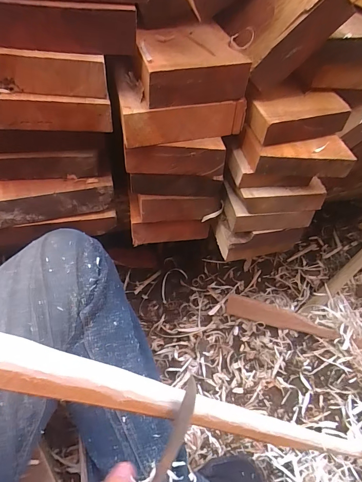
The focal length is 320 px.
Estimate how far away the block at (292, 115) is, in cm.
41.0
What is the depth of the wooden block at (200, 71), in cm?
39.1
